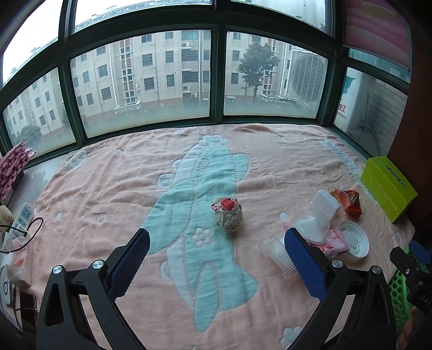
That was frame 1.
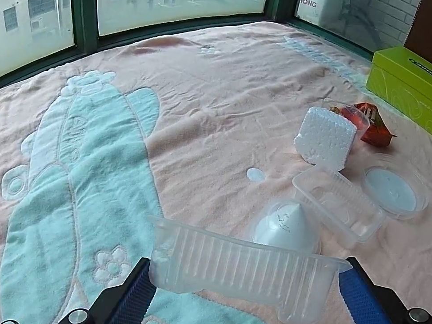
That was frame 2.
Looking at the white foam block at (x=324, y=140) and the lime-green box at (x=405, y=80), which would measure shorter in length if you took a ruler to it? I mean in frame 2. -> the white foam block
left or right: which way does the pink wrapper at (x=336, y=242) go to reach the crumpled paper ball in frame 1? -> left
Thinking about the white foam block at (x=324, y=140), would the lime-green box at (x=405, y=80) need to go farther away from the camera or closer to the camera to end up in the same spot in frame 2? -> closer
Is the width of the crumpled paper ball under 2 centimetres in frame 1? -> no
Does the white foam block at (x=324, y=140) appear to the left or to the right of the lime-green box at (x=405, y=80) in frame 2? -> left
